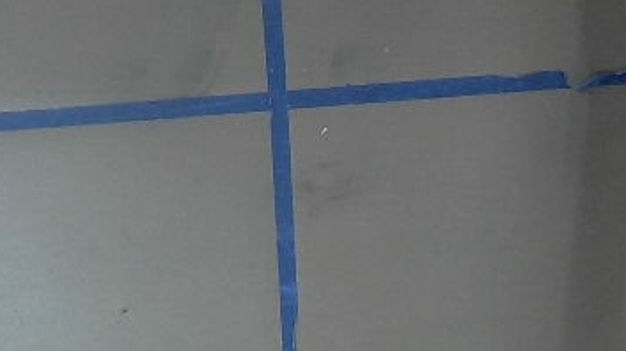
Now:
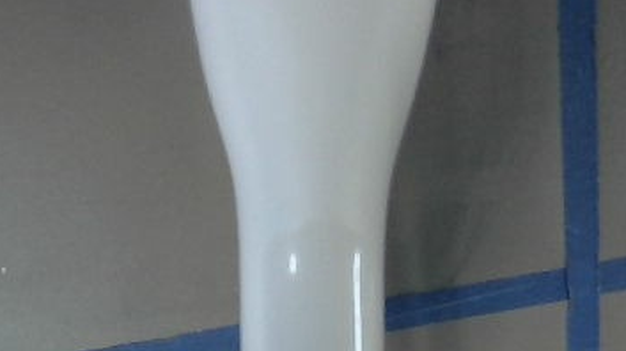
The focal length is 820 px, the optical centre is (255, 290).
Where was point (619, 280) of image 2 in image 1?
[298, 102]
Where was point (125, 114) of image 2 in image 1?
out of view
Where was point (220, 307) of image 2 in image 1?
[83, 94]
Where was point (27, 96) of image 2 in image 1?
out of view
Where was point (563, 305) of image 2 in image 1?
[268, 113]
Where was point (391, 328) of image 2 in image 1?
[173, 116]
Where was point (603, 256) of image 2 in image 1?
[289, 87]
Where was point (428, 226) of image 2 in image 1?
[192, 60]
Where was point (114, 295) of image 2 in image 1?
[29, 81]
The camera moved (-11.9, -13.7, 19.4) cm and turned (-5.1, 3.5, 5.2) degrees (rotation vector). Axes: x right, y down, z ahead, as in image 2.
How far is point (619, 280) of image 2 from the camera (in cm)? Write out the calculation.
Same point in image 1: (298, 102)
Lens distortion: small
Corrected for the turn = (298, 102) rotated by (5.1, -3.5, -5.2) degrees = (227, 23)
Disparity in x = 227 − 619 = -392 px
Pixels from centre = 227 − 255 = -28 px
Depth = (focal length × move right − pixels from centre × move ahead) / disparity = (820 × (-11.9) − (-28) × 19.4) / (-392) = (-9758 − (-543.2)) / (-392) = -9214.8 / (-392) = 23.5 cm
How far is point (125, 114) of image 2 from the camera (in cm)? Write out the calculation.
Same point in image 1: out of view, so can't triangulate
Depth by eye ≈ 20.4 cm
